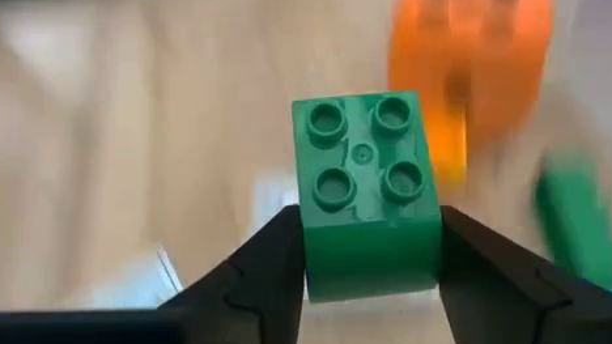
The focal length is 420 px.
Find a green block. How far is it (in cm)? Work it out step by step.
Pixel: (366, 195)
Opposite edges: (357, 95), (378, 295)
Size in the image = sqrt((378 - 357)**2 + (295 - 95)**2) = 201 px
Physical size ~ 4.9 cm
Depth = focal length * physical size / size in the image = 420 * 4.9 / 201 = 10.2 cm
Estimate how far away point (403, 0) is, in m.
0.226
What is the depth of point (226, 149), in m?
0.283
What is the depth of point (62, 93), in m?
0.348
